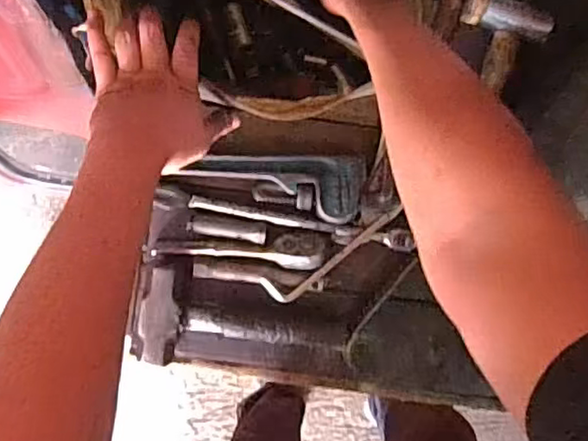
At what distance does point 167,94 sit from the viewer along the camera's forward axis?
49.0cm

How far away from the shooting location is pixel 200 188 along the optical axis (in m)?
0.69

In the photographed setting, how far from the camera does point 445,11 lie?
68.4cm

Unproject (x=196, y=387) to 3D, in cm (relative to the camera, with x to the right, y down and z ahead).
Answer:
(-21.8, 35.1, 140.9)

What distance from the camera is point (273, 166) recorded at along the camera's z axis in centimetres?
68.9

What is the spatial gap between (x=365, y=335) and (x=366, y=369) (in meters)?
0.04

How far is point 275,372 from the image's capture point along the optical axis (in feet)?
2.47

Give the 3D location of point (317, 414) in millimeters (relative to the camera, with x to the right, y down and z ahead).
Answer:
(46, 408, 1432)

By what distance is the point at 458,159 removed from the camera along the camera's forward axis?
344mm

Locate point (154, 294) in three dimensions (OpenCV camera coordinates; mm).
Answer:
(-153, 75, 677)

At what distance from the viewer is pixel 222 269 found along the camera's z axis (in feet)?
2.30

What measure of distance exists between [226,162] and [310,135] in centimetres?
10.1

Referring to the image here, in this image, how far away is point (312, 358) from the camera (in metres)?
0.74

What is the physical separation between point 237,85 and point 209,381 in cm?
89.7

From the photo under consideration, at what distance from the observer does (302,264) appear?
694mm

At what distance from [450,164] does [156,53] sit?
0.27 meters
